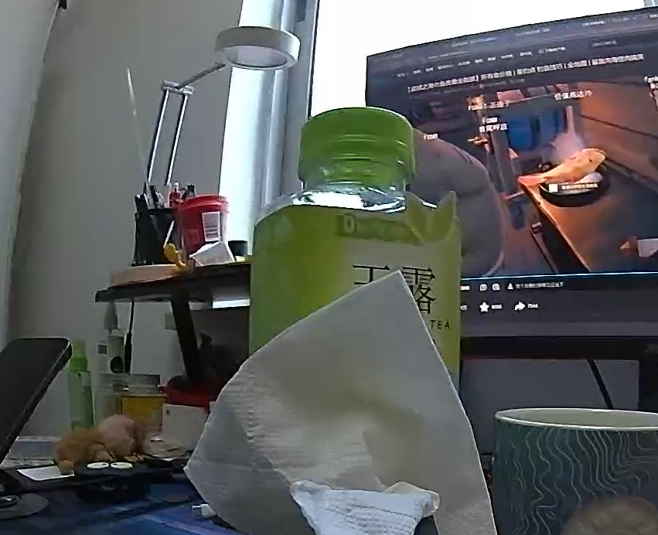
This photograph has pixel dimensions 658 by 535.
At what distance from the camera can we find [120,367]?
29.13 inches

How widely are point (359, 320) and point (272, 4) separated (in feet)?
3.55

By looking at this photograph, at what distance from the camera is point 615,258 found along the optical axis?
0.46m

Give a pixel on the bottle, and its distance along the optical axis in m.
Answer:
(349, 233), 0.165 m

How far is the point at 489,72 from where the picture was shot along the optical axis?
0.56m

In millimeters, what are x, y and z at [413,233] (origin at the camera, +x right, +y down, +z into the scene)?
(25, -10, 170)

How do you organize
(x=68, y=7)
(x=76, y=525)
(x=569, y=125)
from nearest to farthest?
(x=76, y=525) < (x=569, y=125) < (x=68, y=7)

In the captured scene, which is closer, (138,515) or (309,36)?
(138,515)

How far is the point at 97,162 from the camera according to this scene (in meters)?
1.09

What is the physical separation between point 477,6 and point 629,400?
27.96 inches

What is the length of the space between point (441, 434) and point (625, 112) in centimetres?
45.8

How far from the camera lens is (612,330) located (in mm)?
453

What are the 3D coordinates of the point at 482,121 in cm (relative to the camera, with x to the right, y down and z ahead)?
(14.8, -15.1, 55.4)

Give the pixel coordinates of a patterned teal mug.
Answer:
[597, 488]

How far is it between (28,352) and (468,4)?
33.92 inches

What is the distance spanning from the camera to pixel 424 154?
0.59 m

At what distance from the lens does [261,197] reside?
1028 mm

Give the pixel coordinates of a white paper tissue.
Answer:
(349, 419)

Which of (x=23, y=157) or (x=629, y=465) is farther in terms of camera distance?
(x=23, y=157)

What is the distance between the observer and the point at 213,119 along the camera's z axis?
97.3 centimetres
